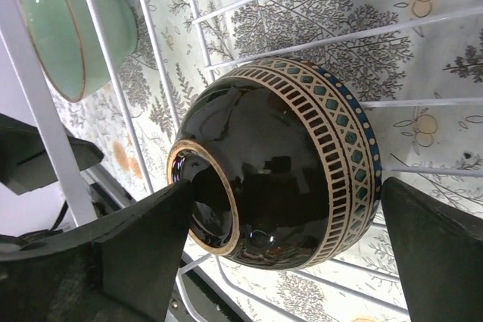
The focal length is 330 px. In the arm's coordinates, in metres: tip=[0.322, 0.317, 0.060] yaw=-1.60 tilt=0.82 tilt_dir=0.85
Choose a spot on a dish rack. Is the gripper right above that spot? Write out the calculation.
Dish rack: at (1, 3)
Where the gripper would land: (287, 184)
Error right in the image: about -0.118 m
Error up in the image: about 0.078 m
Image right, in the arm's axes = (cos(yaw), sin(yaw)) = (cos(-1.60), sin(-1.60)) = (-0.029, -1.000)
Image up, in the arm's axes = (-sin(yaw), cos(yaw)) = (1.000, -0.029)
Move = error right * image right + error up * image up = -0.118 * (-0.029, -1.000) + 0.078 * (1.000, -0.029) = (0.081, 0.116) m
New position = tip + move = (0.322, 0.317) + (0.081, 0.116) = (0.403, 0.433) m
Distance to move = sqrt(0.081^2 + 0.116^2) = 0.141 m
Lined up (within 0.02 m)? 0.141 >= 0.02, so no
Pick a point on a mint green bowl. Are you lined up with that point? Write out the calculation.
Mint green bowl: at (57, 18)
Where the gripper would land: (287, 184)
Error right in the image: about -0.288 m
Error up in the image: about 0.069 m
Image right, in the arm's axes = (cos(yaw), sin(yaw)) = (cos(-1.60), sin(-1.60)) = (-0.029, -1.000)
Image up, in the arm's axes = (-sin(yaw), cos(yaw)) = (1.000, -0.029)
Move = error right * image right + error up * image up = -0.288 * (-0.029, -1.000) + 0.069 * (1.000, -0.029) = (0.077, 0.286) m
New position = tip + move = (0.322, 0.317) + (0.077, 0.286) = (0.399, 0.603) m
Distance to move = sqrt(0.077^2 + 0.286^2) = 0.296 m
Lined up (within 0.02 m)? 0.296 >= 0.02, so no
